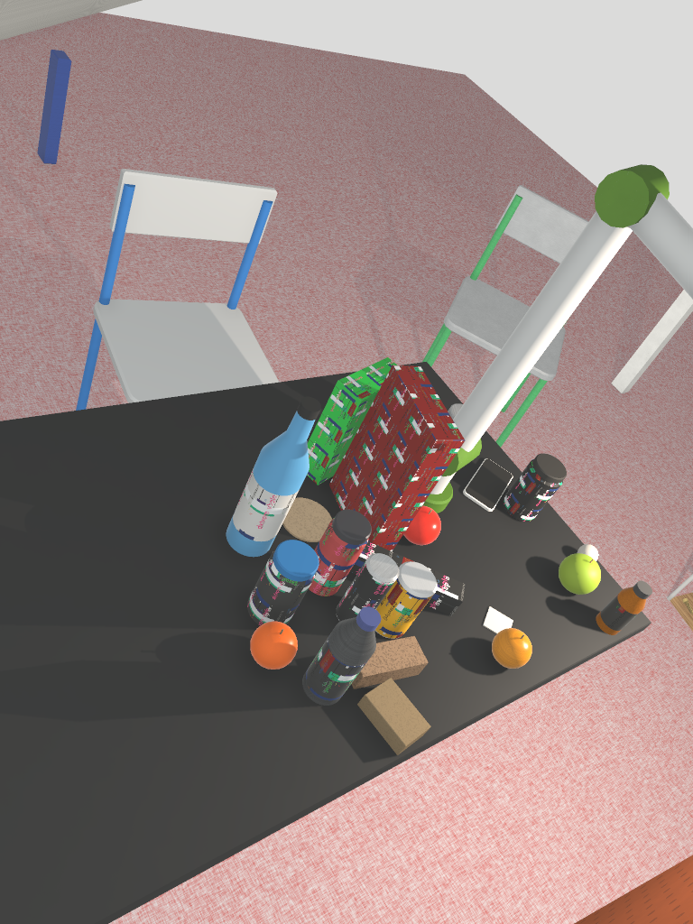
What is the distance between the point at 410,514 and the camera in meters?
1.340

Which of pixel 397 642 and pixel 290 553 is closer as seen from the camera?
pixel 290 553

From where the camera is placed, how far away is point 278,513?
124.1 cm

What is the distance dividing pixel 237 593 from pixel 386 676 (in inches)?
10.04

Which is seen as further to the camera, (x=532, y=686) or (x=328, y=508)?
(x=328, y=508)

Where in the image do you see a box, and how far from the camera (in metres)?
[393, 716], 1.163 metres

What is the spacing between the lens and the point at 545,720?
2.407 metres

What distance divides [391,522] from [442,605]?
0.551ft

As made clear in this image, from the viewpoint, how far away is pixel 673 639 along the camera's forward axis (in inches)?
112.82

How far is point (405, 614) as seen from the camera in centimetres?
124.7

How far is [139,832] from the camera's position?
0.960 m

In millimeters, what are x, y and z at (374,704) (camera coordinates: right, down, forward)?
(40, 343, 1165)

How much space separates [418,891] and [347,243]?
292.3 cm

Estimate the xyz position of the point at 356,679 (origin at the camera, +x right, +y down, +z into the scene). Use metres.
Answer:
(0.015, 0.315, 1.195)

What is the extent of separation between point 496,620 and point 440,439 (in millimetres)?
379

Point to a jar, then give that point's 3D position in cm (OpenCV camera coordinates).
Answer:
(534, 487), at (35.6, 4.9, 155.5)

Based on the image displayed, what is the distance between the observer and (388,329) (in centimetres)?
357.4

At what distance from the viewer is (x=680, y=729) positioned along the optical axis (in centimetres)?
258.2

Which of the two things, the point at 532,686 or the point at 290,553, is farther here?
the point at 532,686
